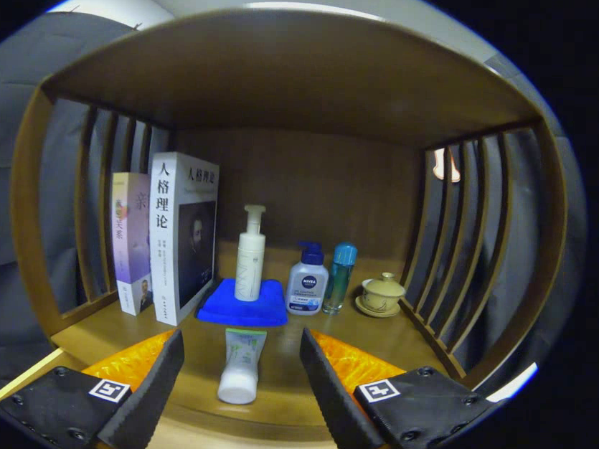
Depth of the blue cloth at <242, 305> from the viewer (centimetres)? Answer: I'd estimate 33.4 centimetres.
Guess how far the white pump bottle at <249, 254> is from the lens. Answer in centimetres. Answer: Roughly 35.6 centimetres.
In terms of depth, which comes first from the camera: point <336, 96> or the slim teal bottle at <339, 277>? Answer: Point <336, 96>.
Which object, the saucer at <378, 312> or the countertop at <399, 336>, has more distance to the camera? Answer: The saucer is further away.
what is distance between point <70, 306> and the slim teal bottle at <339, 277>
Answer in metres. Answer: approx 0.837 metres
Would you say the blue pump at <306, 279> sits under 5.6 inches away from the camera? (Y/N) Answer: N
